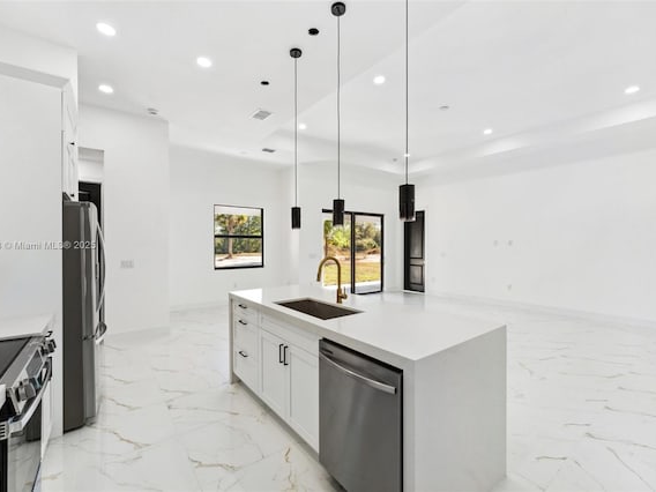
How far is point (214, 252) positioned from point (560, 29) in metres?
6.17

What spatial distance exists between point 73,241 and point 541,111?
6.05 meters

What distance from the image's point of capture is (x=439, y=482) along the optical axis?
146cm

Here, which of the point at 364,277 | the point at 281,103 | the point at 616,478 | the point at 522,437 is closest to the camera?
the point at 616,478

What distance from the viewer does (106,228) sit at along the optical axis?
4.19 metres

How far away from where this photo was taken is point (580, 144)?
583cm

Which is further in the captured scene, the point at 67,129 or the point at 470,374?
the point at 67,129

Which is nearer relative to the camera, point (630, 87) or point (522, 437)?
point (522, 437)

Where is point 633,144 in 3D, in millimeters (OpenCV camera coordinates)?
(4943, -1640, 5330)

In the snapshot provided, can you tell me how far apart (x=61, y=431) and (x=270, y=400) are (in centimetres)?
151

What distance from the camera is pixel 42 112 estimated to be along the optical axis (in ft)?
7.41

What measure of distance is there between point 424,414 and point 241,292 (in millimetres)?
2095

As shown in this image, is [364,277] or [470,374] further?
[364,277]

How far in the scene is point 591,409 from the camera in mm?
2729

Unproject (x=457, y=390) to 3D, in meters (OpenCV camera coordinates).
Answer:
(0.62, 0.69, 1.54)

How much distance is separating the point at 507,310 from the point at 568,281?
1166mm

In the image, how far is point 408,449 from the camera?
1372 millimetres

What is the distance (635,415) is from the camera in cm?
265

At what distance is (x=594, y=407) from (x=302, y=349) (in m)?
2.61

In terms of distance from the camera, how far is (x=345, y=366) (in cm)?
167

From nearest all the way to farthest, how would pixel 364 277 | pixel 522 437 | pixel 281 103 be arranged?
pixel 522 437 → pixel 281 103 → pixel 364 277

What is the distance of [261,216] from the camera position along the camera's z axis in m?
7.29

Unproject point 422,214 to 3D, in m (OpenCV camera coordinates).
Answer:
(2.49, -0.85, 8.58)
